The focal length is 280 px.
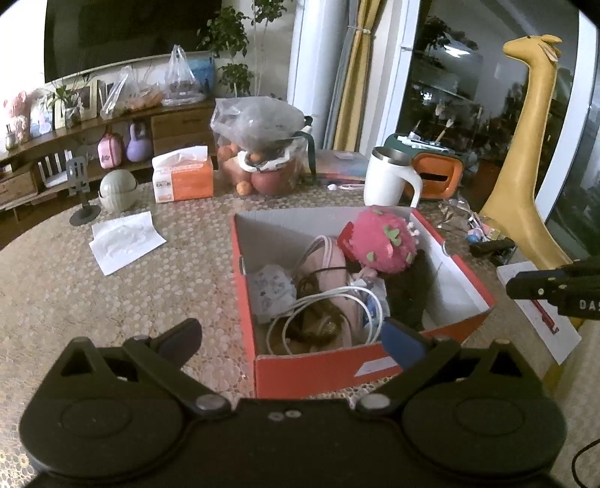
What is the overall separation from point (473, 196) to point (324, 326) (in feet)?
8.989

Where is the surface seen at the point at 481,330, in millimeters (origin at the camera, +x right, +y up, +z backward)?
(296, -117, -357)

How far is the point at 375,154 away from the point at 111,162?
1.508 m

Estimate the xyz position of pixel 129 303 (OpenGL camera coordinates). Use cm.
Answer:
(-22.9, -6.6, -33.7)

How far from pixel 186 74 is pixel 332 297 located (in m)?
1.650

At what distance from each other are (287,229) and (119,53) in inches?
68.49

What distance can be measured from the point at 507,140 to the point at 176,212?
3839 mm

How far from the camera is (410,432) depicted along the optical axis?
0.152ft

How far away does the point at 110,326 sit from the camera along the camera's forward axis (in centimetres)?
30.4

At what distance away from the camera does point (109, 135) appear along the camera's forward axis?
50.52 inches

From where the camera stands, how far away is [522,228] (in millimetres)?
772

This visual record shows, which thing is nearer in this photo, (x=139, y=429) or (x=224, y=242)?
(x=139, y=429)

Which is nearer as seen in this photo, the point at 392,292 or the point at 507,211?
the point at 392,292

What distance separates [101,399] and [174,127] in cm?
166.3

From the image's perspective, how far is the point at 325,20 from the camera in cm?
120.6

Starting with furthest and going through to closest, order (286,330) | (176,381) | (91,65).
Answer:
(91,65) > (286,330) > (176,381)

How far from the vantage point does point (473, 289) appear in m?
0.288

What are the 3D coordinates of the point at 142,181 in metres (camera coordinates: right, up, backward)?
(-0.959, 0.472, -1.538)

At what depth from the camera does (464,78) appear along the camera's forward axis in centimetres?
210.9

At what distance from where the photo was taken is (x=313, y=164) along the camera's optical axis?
0.530 meters

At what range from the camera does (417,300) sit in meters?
0.329

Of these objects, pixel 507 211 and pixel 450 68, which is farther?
pixel 450 68

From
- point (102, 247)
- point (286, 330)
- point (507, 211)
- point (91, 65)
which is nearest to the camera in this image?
point (286, 330)
